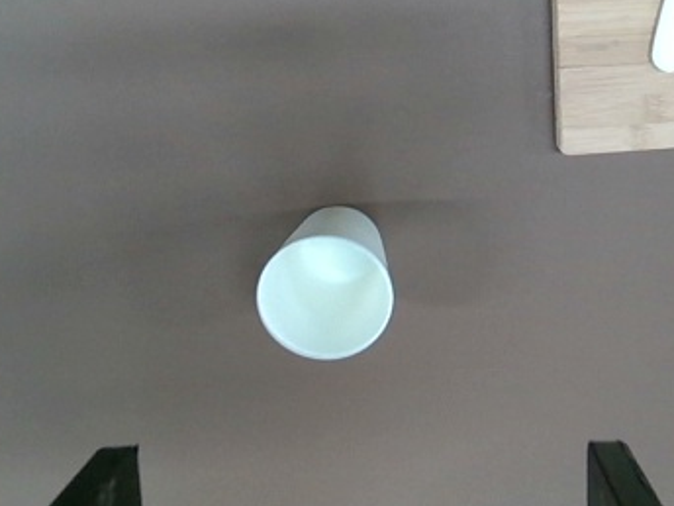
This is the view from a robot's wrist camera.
Looking at the gripper, is the white cup off to its left or its right? -> left
What advance is still needed to bring the fingertips level with the white cup? -> 12.8 inches
